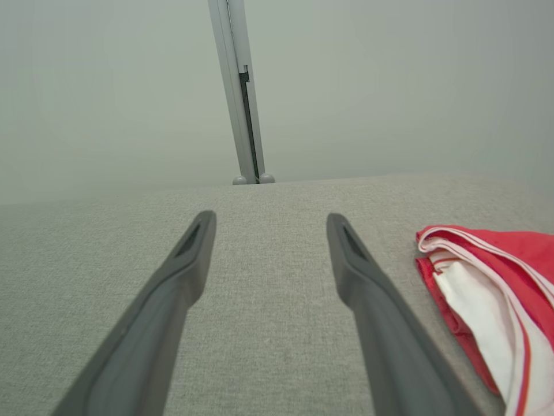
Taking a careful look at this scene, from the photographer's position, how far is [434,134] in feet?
2.11

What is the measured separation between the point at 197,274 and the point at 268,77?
61.1 cm

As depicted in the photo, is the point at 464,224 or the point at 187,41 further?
the point at 187,41

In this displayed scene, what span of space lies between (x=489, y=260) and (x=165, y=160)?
701mm

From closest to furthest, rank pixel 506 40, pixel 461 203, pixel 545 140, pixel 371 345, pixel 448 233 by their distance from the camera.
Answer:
pixel 371 345 → pixel 448 233 → pixel 461 203 → pixel 506 40 → pixel 545 140

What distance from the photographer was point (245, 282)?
0.814ft

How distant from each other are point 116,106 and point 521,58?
88.3 centimetres

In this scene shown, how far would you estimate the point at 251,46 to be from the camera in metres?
0.58

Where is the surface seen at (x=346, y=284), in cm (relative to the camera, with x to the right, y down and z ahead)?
(2.1, 2.3, 8.4)

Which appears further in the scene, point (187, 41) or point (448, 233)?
point (187, 41)

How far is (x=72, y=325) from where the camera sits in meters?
0.23

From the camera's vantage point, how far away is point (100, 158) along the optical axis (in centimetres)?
73.2

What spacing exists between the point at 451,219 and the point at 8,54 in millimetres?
937

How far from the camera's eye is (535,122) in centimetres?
60.5

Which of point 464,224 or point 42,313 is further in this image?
point 464,224

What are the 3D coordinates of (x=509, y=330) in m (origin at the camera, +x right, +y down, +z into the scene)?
(0.137, 0.073, 0.163)

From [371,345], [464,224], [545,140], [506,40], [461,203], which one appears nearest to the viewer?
[371,345]

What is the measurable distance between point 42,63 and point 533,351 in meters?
0.92

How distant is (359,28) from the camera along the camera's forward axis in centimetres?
55.1

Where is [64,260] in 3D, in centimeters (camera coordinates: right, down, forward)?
(-23.2, 5.8, 30.0)

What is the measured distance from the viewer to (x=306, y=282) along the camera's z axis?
24.2cm

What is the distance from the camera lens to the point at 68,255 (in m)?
0.31

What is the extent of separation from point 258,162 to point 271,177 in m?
0.05
